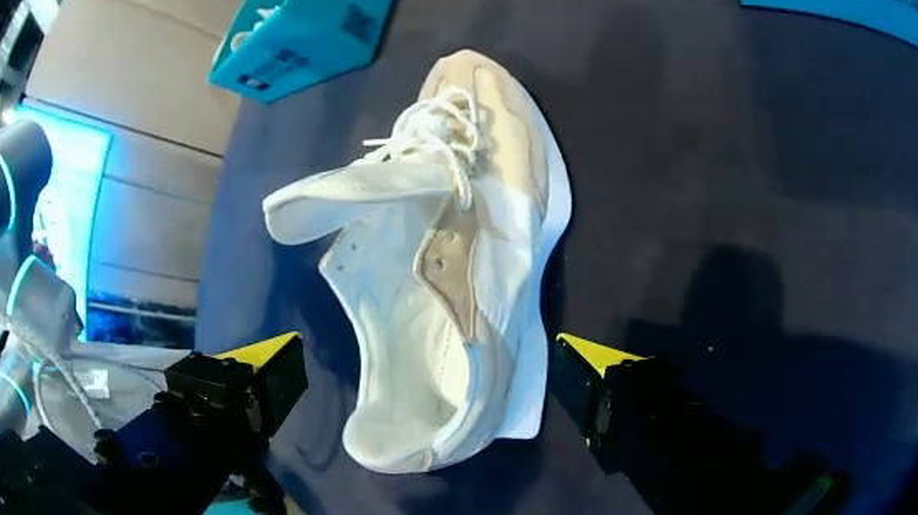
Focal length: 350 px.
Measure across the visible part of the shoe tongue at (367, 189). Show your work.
True span: about 8.7 cm
Edge pixels: (267, 223), (441, 165)
Span in the image = sqrt((441 - 267)^2 + (223 - 165)^2) = 183 px
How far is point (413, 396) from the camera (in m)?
0.178
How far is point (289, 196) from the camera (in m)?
0.127
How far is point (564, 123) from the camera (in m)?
0.237
